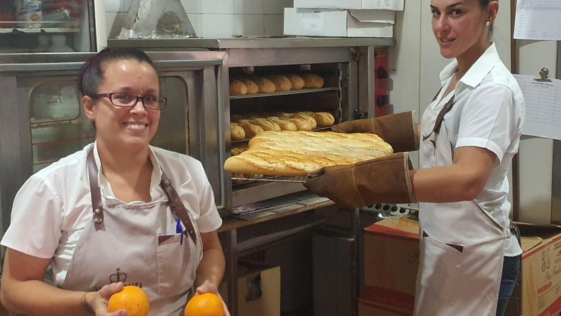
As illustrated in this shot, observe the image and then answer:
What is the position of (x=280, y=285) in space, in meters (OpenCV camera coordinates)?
(0.00, 0.59, 3.17)

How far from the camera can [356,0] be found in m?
3.03

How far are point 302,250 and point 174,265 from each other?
6.48 feet

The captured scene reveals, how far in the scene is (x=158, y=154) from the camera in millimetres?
1874

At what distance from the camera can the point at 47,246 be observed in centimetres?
163

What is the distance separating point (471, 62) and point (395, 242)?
95 cm

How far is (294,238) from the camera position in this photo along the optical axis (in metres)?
3.27

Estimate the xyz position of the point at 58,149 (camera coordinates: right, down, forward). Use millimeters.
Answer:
(-719, -28, 2263)

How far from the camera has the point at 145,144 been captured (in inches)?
68.2

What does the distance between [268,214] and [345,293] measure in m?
0.88

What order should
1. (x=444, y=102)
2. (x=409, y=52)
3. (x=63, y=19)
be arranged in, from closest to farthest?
1. (x=444, y=102)
2. (x=63, y=19)
3. (x=409, y=52)

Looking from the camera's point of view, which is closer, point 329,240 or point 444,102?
point 444,102

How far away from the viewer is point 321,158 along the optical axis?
7.36 feet

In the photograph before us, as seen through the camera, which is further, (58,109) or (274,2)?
(274,2)

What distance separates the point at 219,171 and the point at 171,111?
0.28m

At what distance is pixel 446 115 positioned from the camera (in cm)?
202

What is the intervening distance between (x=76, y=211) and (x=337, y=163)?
0.88 meters

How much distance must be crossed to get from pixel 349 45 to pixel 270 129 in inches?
20.9

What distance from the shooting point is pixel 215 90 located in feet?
8.03

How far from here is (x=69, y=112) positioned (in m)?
2.36

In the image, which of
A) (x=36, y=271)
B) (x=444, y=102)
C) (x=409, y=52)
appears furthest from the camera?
(x=409, y=52)

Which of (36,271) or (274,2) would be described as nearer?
(36,271)

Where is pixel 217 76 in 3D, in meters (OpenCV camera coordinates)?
(-0.22, -0.29, 2.45)
